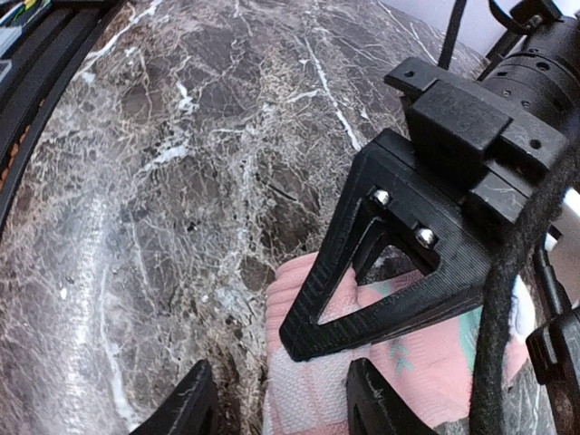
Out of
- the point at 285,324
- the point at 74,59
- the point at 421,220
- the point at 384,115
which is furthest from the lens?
the point at 384,115

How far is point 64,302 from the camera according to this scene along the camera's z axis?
0.107 m

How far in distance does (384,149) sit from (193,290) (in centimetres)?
9.6

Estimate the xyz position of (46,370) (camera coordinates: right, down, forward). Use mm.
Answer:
(-95, 62, 91)

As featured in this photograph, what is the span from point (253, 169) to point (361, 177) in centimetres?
7.9

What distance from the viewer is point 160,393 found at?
10.4 cm

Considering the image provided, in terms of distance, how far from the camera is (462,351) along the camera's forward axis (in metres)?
0.141

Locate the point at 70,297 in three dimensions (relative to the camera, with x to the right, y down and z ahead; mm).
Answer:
(-90, 34, 108)

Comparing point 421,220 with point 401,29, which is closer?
point 421,220

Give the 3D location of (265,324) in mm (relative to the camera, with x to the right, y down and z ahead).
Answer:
(-7, 47, 131)

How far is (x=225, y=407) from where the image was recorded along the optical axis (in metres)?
0.109

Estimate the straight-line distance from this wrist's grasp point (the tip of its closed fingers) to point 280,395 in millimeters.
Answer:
18

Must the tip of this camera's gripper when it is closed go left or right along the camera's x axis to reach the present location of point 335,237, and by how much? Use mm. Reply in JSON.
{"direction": "right", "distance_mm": 19}

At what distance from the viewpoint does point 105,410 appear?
0.092 m

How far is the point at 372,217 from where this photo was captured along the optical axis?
0.112 meters

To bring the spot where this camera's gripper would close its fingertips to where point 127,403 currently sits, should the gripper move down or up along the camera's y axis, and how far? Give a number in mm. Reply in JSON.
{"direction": "down", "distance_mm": 21}

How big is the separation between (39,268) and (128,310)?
47 millimetres

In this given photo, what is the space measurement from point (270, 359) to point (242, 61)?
0.679 ft

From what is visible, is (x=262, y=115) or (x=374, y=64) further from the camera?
(x=374, y=64)

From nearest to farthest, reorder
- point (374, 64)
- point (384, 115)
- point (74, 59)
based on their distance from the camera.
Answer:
point (74, 59) < point (384, 115) < point (374, 64)

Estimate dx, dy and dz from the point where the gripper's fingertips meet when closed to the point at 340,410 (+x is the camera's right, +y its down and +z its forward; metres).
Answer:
(0.020, 0.015, 0.000)

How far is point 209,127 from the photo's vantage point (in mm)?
176

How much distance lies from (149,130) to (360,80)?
0.629ft

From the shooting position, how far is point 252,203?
0.160m

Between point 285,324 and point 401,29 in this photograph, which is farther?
point 401,29

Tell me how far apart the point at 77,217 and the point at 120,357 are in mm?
68

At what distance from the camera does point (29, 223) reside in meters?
0.115
